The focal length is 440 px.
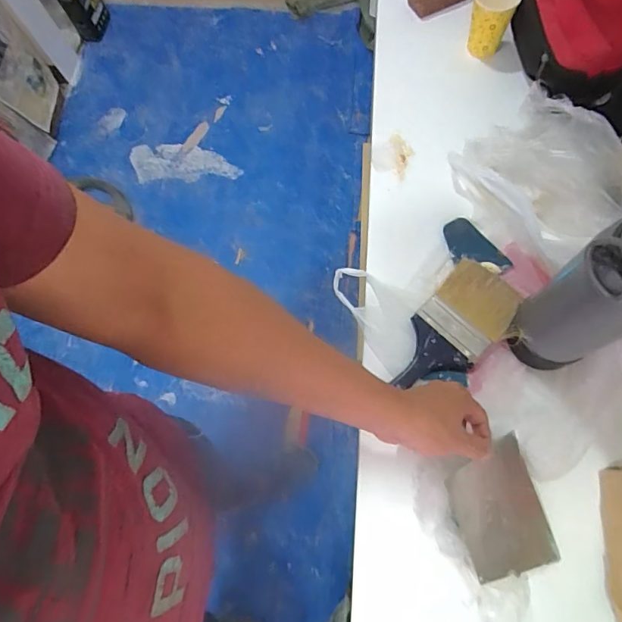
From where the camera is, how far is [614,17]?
0.510m

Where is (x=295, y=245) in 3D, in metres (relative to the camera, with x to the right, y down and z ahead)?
(-0.044, -0.226, 1.490)

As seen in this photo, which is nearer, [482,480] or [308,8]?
[482,480]

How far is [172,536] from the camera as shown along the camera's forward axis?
0.325 meters

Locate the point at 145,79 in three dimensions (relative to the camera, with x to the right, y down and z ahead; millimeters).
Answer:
(-631, -899, 1732)

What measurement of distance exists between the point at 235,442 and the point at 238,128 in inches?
44.63

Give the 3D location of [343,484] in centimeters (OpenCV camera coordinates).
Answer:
(9.4, 46.6, 119.1)

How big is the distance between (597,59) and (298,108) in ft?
4.021

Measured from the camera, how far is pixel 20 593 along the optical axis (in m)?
0.222

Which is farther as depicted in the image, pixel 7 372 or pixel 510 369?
pixel 510 369

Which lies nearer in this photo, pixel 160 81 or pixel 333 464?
pixel 333 464

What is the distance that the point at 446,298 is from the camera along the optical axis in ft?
1.841

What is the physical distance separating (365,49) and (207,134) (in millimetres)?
702

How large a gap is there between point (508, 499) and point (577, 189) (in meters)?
0.390

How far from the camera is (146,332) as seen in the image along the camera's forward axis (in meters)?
0.334

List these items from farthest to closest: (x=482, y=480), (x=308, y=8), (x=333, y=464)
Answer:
1. (x=308, y=8)
2. (x=333, y=464)
3. (x=482, y=480)

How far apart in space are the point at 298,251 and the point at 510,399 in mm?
1052

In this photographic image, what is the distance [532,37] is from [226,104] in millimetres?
1276

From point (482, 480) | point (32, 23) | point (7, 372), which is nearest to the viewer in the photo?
point (7, 372)

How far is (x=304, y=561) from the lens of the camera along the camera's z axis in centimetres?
118.4

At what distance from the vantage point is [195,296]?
34.3cm

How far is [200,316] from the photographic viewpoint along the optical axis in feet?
1.129

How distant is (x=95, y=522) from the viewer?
0.256 m
